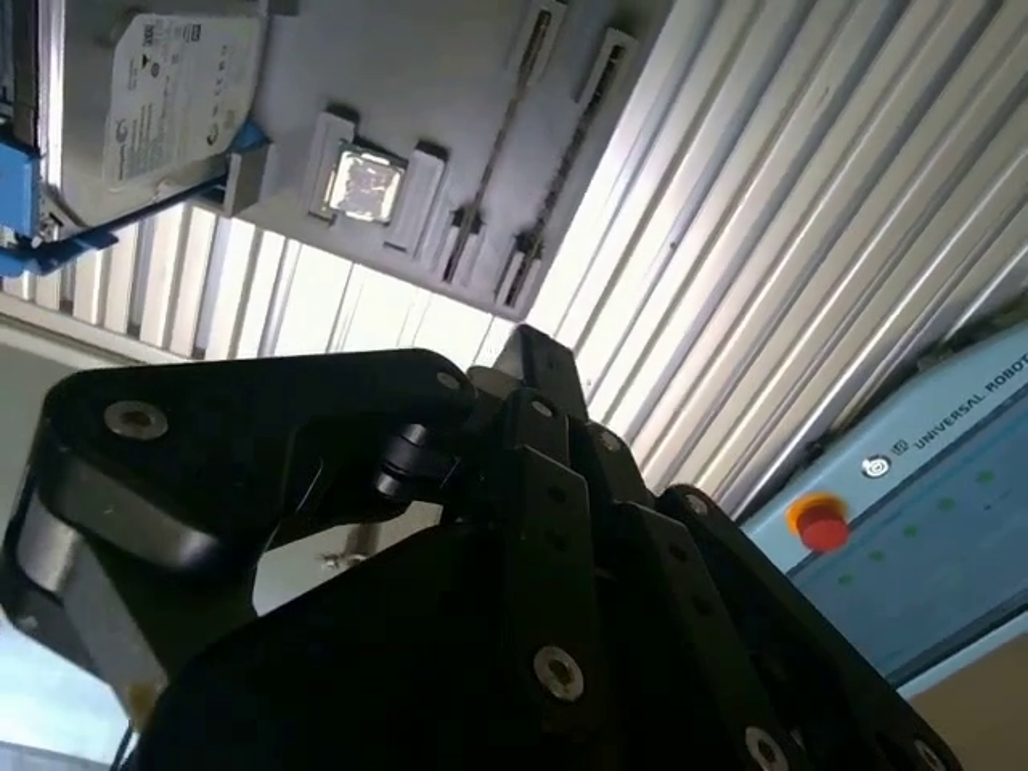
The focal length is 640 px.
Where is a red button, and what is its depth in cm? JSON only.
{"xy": [819, 524], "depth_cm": 38.5}
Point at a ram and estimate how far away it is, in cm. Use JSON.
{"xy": [490, 169], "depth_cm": 32.8}
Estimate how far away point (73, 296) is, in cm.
38.1
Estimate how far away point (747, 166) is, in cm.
33.2
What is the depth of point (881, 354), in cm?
38.4
